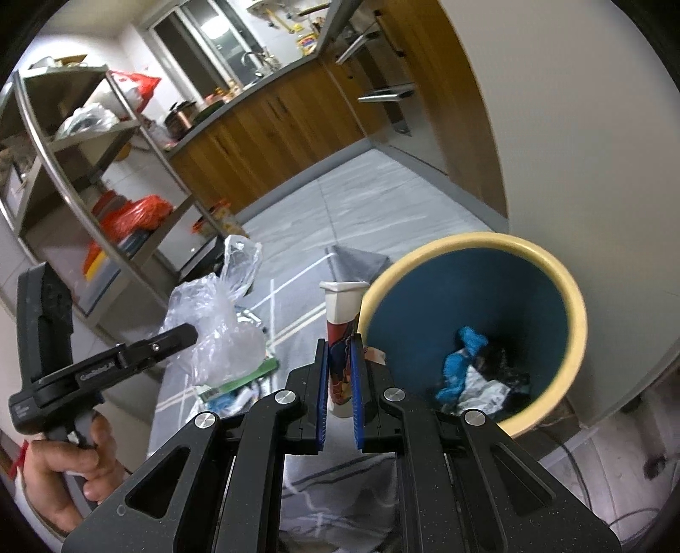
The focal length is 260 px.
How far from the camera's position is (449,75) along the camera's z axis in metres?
0.368

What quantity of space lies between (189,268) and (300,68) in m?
1.343

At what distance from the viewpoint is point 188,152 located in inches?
55.39

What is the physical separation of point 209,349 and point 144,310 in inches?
37.69

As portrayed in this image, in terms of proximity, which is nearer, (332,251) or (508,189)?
(508,189)

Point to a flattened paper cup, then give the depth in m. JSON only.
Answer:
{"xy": [340, 340], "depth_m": 0.113}

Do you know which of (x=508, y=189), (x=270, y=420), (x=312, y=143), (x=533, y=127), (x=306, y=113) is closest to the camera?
(x=270, y=420)

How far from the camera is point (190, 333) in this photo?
0.175m

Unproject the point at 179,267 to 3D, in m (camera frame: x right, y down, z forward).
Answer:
(-0.800, -0.068, 1.130)

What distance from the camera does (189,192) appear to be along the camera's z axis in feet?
2.951

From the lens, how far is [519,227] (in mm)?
301

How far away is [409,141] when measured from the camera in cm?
88.3

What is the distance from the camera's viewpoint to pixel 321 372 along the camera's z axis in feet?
0.317

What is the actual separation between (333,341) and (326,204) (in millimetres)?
1253

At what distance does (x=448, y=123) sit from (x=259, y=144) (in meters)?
1.355

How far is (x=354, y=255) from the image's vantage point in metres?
0.534

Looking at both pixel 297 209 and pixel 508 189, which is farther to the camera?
pixel 297 209

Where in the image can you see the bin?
[574,298]

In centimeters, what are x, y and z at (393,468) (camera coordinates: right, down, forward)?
(5.5, 19.2, 21.6)
